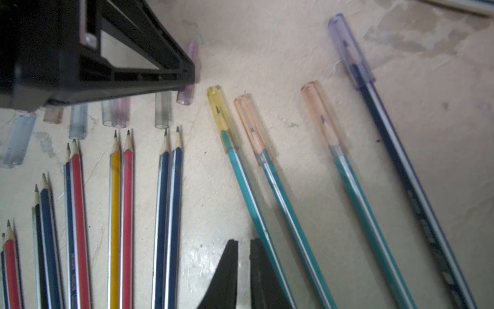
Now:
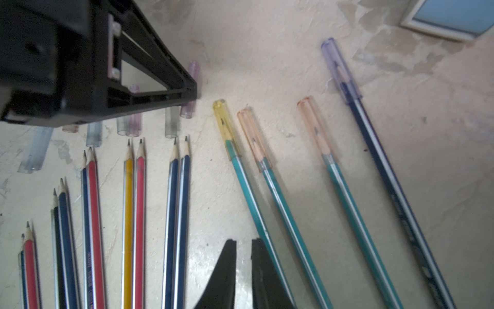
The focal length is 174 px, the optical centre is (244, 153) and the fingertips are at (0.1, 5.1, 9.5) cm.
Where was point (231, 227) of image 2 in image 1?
[227, 227]
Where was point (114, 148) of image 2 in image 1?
[100, 141]
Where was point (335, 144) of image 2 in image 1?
[343, 133]
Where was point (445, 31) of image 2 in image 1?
[470, 4]
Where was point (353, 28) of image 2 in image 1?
[364, 3]
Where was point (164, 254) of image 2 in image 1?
[154, 256]
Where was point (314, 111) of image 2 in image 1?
[320, 96]
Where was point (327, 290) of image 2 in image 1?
[334, 297]
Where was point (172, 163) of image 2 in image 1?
[162, 157]
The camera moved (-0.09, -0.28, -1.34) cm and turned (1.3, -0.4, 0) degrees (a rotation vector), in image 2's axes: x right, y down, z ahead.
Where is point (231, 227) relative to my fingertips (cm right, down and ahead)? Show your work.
In image 1: (227, 227)
Lens distortion: small
Corrected for the turn = (227, 227) rotated by (-1.3, 0.4, 0) degrees = (228, 232)
Disparity in y = 232 - 227 = 5 px, too small to triangulate
Depth by eye ≈ 13.0 cm
Right of the camera ≈ -0.9 cm
Down from the camera ≈ 5.2 cm
Offset = (right, down, depth) - fingertips = (-0.9, 5.2, 13.0) - (0.1, 5.1, 9.5) = (-1.0, 0.1, 3.5) cm
Between the fingers? no
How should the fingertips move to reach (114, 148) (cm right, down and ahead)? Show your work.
In image 1: (100, 141)
Lens distortion: small
Corrected for the turn = (100, 141) rotated by (-1.3, 0.4, 0) degrees = (102, 145)
Disparity in x = 102 - 114 = -12 px
Pixels from centre = 102 - 244 = -142 px
Depth = (focal length * move right - pixels from centre * move ahead) / disparity = (174 * (-0.09) - (-142) * (-1.34)) / (-12) = (-15.66 - 190.28) / (-12) = -205.94 / (-12) = 17.2 cm
Right of the camera = (x - centre x) * depth / focal length = (114 - 244) * 17.2 / 174 = -12.9 cm
Down from the camera = (y - centre y) * depth / focal length = (148 - 153) * 17.2 / 174 = -0.5 cm
Offset = (right, down, depth) - fingertips = (-12.9, -0.5, 17.2) - (0.1, 5.1, 9.5) = (-13.0, -5.6, 7.7) cm
Between the fingers? no
